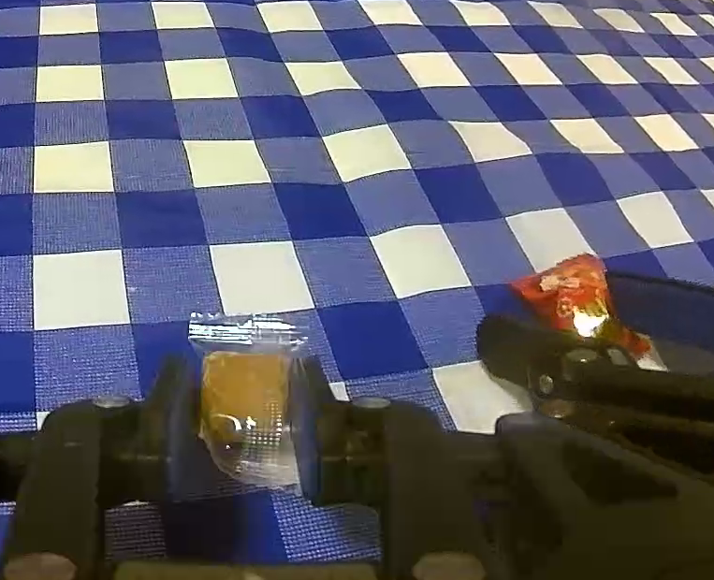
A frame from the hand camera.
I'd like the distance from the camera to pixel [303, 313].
20.5 centimeters.
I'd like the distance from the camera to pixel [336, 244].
22.7 centimeters.
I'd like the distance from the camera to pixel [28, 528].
6.6 centimeters.
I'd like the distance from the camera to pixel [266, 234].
22.2 centimeters.
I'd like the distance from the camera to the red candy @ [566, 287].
21.3 centimeters.
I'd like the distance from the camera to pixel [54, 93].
24.7 centimeters.
